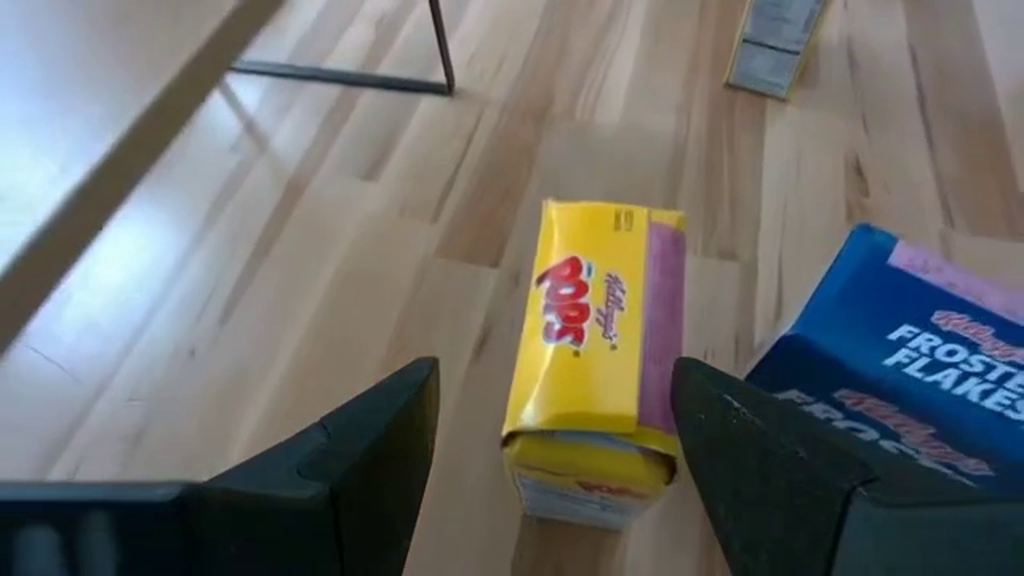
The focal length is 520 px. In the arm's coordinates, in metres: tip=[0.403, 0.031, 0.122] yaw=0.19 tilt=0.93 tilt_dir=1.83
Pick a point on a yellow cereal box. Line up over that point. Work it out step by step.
Yellow cereal box: at (596, 352)
Going straight down, the gripper lands at: (563, 393)
Gap right in the image ~ 0.008 m
Gap up in the image ~ 0.009 m
Image right, in the arm's axes = (cos(yaw), sin(yaw)) = (cos(0.19), sin(0.19)) = (0.982, 0.189)
Image up, in the arm's axes = (-sin(yaw), cos(yaw)) = (-0.189, 0.982)
Move = gap right * image right + gap up * image up = 0.008 * (0.982, 0.189) + 0.009 * (-0.189, 0.982) = (0.006, 0.010) m
New position = tip + move = (0.403, 0.031) + (0.006, 0.010) = (0.409, 0.041) m
Distance to move = sqrt(0.006**2 + 0.010**2) = 0.012 m
Lined up to begin with (within 0.02 m)? 0.012 < 0.02, so yes
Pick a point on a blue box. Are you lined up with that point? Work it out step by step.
Blue box: at (896, 384)
Going straight down, the gripper lands at: (563, 393)
Gap right in the image ~ 0.074 m
Gap up in the image ~ 0.001 m
Image right, in the arm's axes = (cos(yaw), sin(yaw)) = (cos(0.19), sin(0.19)) = (0.982, 0.189)
Image up, in the arm's axes = (-sin(yaw), cos(yaw)) = (-0.189, 0.982)
Move = gap right * image right + gap up * image up = 0.074 * (0.982, 0.189) + 0.001 * (-0.189, 0.982) = (0.072, 0.015) m
New position = tip + move = (0.403, 0.031) + (0.072, 0.015) = (0.475, 0.046) m
Distance to move = sqrt(0.072**2 + 0.015**2) = 0.074 m
Lined up (within 0.02 m)? 0.074 >= 0.02, so no
